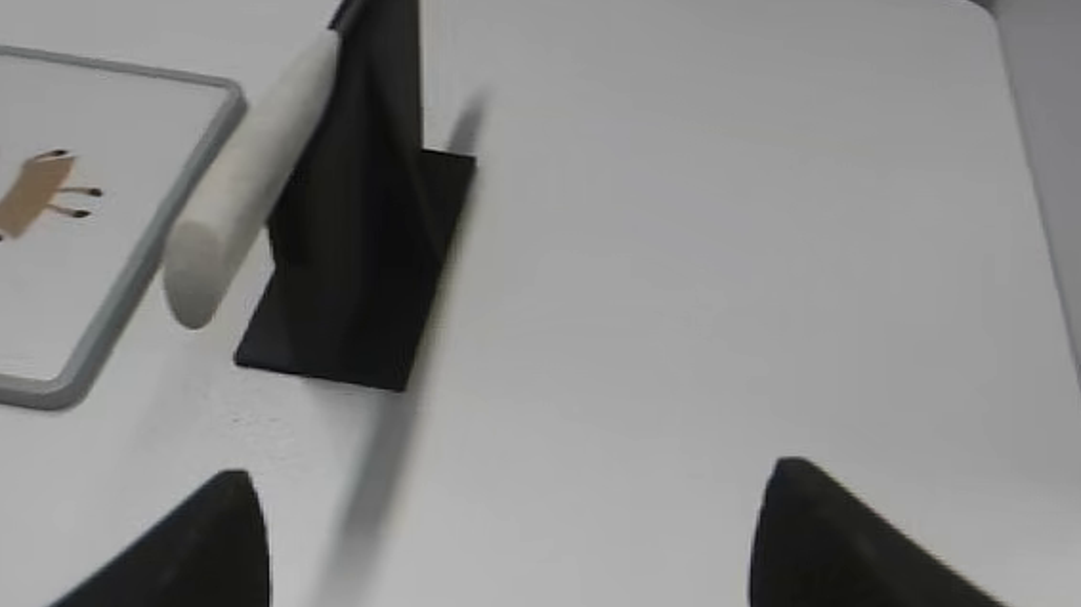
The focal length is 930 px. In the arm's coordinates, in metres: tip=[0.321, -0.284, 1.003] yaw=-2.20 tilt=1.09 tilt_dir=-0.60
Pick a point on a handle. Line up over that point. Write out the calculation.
Handle: at (254, 165)
Where the gripper would land: below the image
Gap right in the image ~ -0.081 m
Gap up in the image ~ 0.167 m
Image right, in the arm's axes = (cos(yaw), sin(yaw)) = (cos(-2.20), sin(-2.20)) = (-0.589, -0.808)
Image up, in the arm's axes = (-sin(yaw), cos(yaw)) = (0.808, -0.589)
Move = gap right * image right + gap up * image up = -0.081 * (-0.589, -0.808) + 0.167 * (0.808, -0.589) = (0.183, -0.033) m
New position = tip + move = (0.321, -0.284) + (0.183, -0.033) = (0.504, -0.317) m
Length of the move = sqrt(0.183**2 + (-0.033)**2) = 0.186 m
Lined up to begin with (within 0.02 m)? 0.186 >= 0.02, so no
